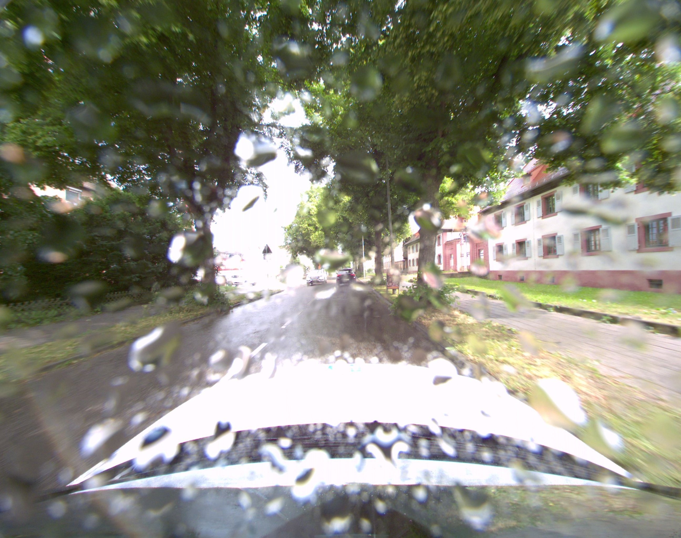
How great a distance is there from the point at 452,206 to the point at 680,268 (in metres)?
10.2

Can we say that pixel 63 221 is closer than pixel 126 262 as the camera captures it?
Yes

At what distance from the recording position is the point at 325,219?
149 feet

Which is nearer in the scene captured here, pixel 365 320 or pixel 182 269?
pixel 365 320

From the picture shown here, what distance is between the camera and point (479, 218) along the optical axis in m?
40.0

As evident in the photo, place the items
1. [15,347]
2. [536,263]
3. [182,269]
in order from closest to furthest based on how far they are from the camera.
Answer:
[15,347], [182,269], [536,263]

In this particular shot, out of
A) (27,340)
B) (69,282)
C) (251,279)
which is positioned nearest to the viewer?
(27,340)

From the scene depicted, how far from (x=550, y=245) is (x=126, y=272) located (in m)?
27.5

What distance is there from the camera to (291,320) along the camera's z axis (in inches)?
308

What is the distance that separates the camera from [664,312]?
6.06 meters

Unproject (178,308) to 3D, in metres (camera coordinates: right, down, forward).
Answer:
(-5.97, 1.45, 9.13)

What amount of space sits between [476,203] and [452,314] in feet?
20.0

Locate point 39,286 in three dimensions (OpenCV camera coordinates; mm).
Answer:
(-13222, 826, 11026)

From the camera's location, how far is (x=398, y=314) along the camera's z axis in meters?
8.22

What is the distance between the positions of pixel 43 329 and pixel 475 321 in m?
11.7

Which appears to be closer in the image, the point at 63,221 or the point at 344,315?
the point at 344,315

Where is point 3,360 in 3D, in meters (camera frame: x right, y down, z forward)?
(-6.05, 1.62, 4.51)

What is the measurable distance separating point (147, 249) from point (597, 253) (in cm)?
2682

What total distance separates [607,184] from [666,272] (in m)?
8.30

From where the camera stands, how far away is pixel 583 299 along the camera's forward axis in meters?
8.55

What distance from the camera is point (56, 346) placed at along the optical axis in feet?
17.6

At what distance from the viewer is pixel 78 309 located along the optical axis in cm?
982

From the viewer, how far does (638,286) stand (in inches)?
514
